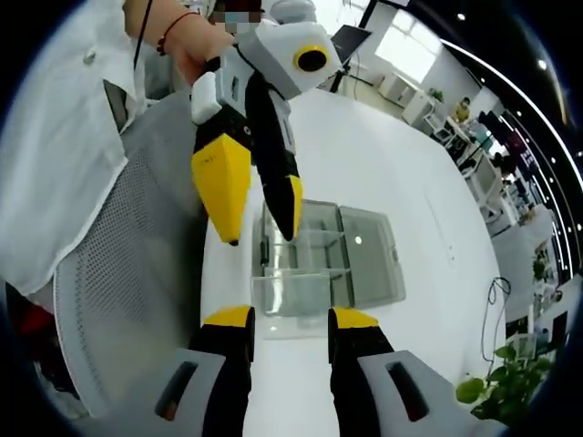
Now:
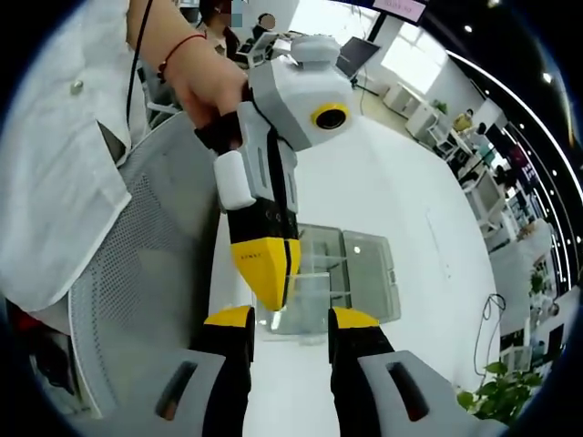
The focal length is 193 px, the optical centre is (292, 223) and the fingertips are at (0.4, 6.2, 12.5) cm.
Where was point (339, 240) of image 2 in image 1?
[336, 216]
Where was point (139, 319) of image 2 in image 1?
[130, 309]
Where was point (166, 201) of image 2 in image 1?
[161, 177]
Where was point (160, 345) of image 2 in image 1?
[153, 340]
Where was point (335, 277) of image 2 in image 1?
[334, 254]
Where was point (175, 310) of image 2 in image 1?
[168, 302]
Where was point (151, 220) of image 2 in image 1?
[146, 198]
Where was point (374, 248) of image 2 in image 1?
[374, 226]
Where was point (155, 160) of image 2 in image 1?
[153, 132]
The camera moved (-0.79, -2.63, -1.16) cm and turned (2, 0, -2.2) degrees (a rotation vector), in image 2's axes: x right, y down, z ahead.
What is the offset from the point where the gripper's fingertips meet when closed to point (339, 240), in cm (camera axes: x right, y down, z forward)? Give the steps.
In image 1: (336, 216)
Lens distortion: small
With the camera's turn undone = (336, 216) rotated by (-2, 0, 2.2) degrees = (336, 224)
Disparity in y = 224 − 240 = -16 px
Pixels from centre = 224 − 223 = 1 px
Depth = (focal length × move down − pixels from centre × move ahead) ÷ disparity = (193 × (-2.63) − 1 × (-1.16)) ÷ (-16) = (-507.59 − (-1.16)) ÷ (-16) = -506.43 ÷ (-16) = 31.7 cm
Right of the camera ≈ 7.9 cm
Down from the camera ≈ 3.0 cm
From the fingertips = (right, down, depth) − fingertips = (7.9, 3.0, 31.7) − (0.4, 6.2, 12.5) = (7.5, -3.2, 19.2) cm
Would the fingertips close on that exact spot? no
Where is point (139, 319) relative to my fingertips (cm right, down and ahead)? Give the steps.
In image 1: (130, 309)
Lens distortion: too large to triangulate
Depth by eye ≈ 13.3 cm
Right of the camera ≈ -15.6 cm
Down from the camera ≈ 9.8 cm
From the fingertips = (right, down, depth) − fingertips = (-15.6, 9.8, 13.3) − (0.4, 6.2, 12.5) = (-16.0, 3.6, 0.8) cm
Would the fingertips close on that exact spot? no
